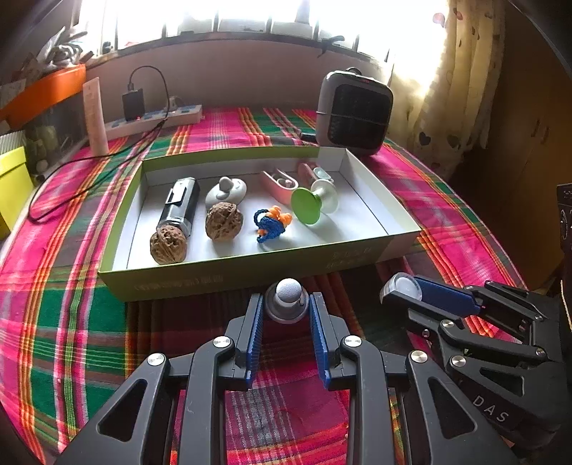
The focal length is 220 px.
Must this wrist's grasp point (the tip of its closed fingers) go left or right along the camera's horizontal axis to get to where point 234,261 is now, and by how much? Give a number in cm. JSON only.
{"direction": "left", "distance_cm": 2.9}

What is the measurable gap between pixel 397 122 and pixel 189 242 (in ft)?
2.54

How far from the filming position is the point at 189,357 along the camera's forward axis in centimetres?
7.1

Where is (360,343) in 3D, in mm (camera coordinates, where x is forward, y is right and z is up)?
(75, 29, -39)

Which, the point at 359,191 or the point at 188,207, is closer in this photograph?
the point at 188,207

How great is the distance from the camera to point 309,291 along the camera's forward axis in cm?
15.2

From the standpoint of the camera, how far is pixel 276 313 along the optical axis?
11.2 centimetres

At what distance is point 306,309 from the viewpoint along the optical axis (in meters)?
0.12

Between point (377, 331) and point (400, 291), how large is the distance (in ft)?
0.11

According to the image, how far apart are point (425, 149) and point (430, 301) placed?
737 millimetres

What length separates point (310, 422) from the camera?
9.2 centimetres

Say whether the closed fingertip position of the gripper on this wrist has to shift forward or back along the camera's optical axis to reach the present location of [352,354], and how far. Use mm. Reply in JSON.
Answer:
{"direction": "back", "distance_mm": 59}

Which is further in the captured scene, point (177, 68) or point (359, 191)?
point (177, 68)

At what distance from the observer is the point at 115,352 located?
98 millimetres

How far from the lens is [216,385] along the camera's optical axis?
58 millimetres

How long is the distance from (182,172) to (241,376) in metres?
0.21

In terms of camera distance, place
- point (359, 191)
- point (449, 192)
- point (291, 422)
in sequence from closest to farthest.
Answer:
point (291, 422) → point (359, 191) → point (449, 192)

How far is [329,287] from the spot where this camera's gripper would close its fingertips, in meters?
0.04

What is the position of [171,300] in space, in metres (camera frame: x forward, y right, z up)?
(0.132, -0.078, -0.039)

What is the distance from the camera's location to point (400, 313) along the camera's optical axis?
4.63 inches

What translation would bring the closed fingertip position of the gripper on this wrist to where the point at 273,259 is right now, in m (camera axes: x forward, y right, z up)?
(0.000, -0.007, 0.025)

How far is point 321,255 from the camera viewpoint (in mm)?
141

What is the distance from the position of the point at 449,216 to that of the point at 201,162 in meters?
0.34

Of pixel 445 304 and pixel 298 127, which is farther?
pixel 298 127

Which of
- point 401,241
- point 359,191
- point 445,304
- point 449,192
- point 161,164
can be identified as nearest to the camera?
point 445,304

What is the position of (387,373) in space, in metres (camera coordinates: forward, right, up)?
(0.063, 0.037, -0.047)

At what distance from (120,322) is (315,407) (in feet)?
0.45
